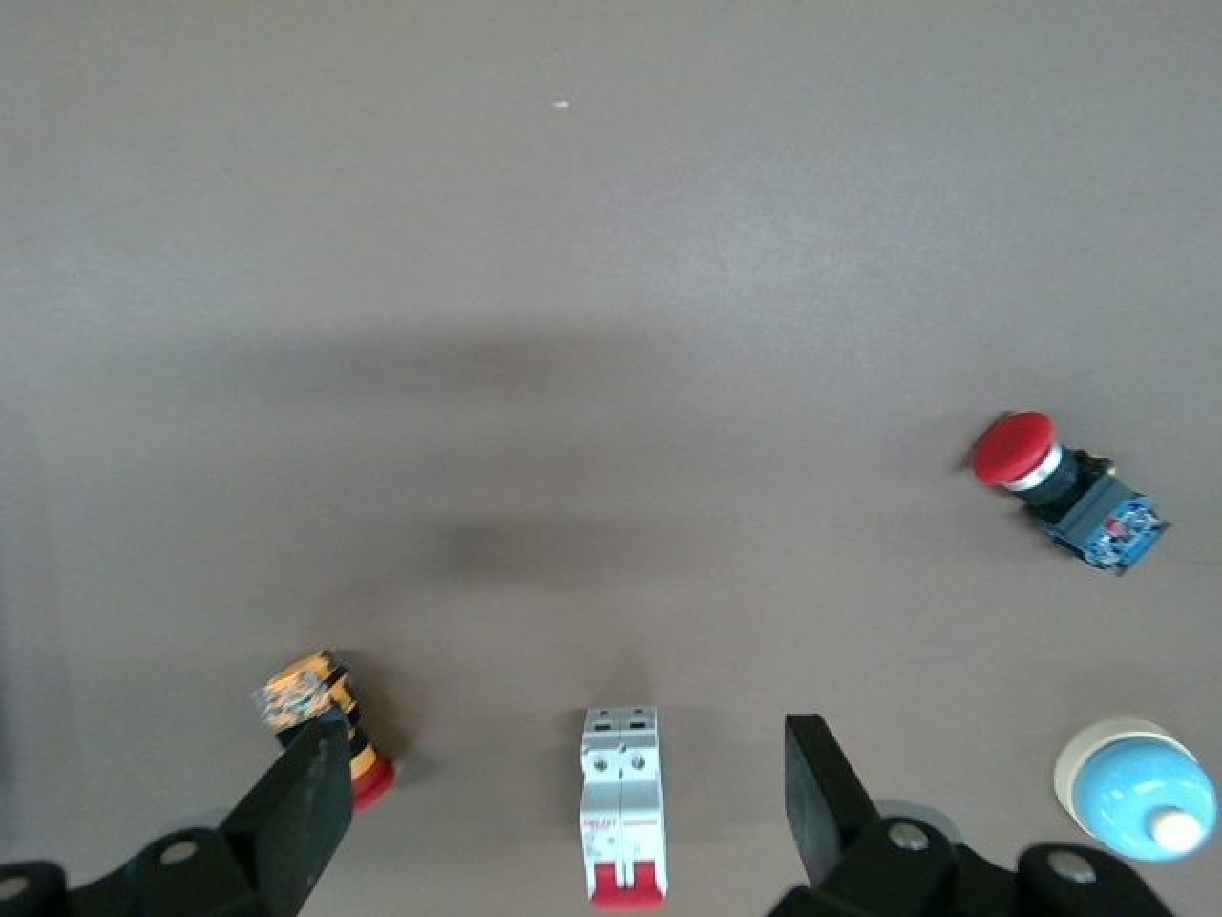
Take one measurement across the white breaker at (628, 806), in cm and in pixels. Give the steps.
Actual span ≈ 3.6 cm
Opposite edges: (582, 809), (663, 804)
Span in pixels = √((663 - 582)² + (809 - 804)²) = 81 px
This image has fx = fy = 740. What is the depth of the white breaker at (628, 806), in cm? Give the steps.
Depth = focal length × actual span / span in pixels = 740 × 3.6 / 81 = 32.9 cm
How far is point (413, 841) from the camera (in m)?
0.402
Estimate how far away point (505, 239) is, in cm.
33.4
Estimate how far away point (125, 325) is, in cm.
35.0
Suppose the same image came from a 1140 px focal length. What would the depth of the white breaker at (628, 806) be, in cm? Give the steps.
Depth = focal length × actual span / span in pixels = 1140 × 3.6 / 81 = 50.7 cm
